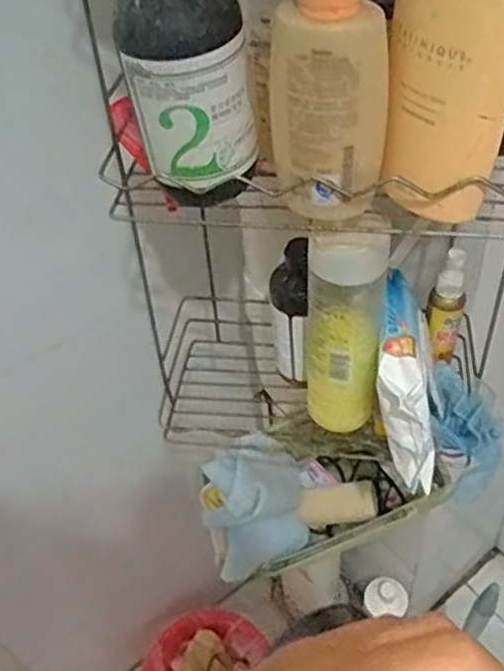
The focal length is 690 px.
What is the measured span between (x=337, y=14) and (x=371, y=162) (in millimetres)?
94

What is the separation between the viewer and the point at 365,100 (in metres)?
0.376

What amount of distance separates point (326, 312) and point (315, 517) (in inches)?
15.87

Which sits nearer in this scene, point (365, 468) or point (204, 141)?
point (204, 141)

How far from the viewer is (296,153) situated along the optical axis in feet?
1.329

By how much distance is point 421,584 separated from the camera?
4.443 feet

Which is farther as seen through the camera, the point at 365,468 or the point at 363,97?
the point at 365,468

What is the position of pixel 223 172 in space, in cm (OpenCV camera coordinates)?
(-1.8, -10.2, 42.8)

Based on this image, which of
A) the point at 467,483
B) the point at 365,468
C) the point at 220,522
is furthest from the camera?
the point at 365,468

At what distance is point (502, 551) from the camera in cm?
148.0

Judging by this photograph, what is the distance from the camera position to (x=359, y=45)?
35.2cm

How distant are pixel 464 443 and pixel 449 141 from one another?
27.1 cm

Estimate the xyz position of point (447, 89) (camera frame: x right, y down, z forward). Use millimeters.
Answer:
(104, -132, 361)

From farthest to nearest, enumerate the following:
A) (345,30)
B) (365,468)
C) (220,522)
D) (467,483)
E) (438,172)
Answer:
(365,468) > (220,522) > (467,483) > (438,172) > (345,30)

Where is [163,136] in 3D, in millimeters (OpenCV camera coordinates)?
(-53, -119, 410)

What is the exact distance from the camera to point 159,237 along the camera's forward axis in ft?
2.556

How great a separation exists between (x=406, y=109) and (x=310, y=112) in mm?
56

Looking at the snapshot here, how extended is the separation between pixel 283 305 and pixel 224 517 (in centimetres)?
28.0

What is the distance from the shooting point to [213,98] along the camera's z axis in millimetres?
390

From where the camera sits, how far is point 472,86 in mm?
355

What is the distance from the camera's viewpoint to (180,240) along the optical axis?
0.804m

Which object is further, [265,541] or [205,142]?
[265,541]

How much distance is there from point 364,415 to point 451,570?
40.07 inches
